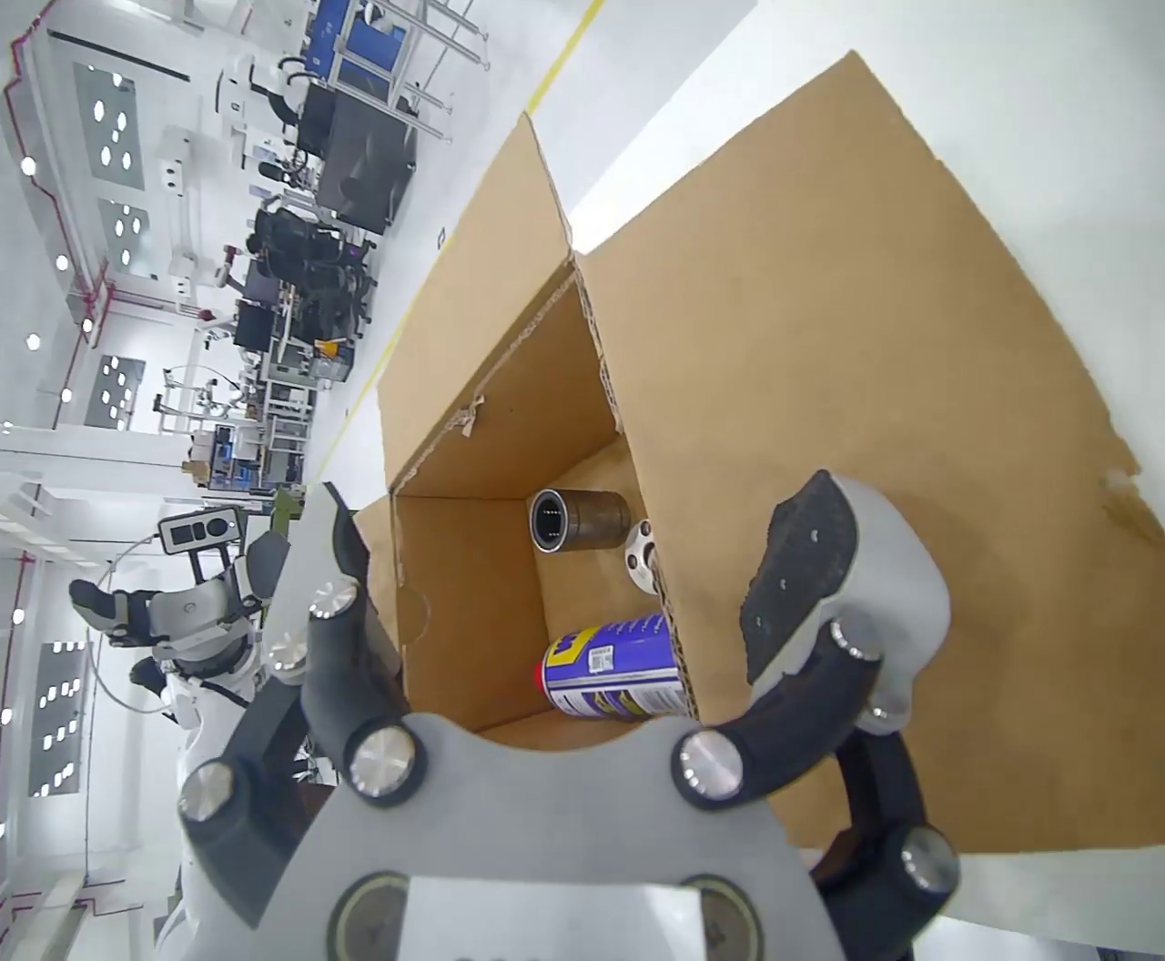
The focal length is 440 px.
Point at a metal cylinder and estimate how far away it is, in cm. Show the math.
Position in the image: (608, 525)
Edge pixels: (530, 520), (631, 520)
Span in pixels = 631 - 530 = 101 px
Actual span ≈ 8.7 cm
Depth = focal length * actual span / span in pixels = 440 * 8.7 / 101 = 37.9 cm
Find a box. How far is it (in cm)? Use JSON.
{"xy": [815, 301], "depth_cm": 14.9}
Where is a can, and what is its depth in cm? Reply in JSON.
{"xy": [621, 669], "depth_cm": 30.2}
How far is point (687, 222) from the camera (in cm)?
18.8
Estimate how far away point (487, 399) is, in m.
0.30
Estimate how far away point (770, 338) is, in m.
0.16
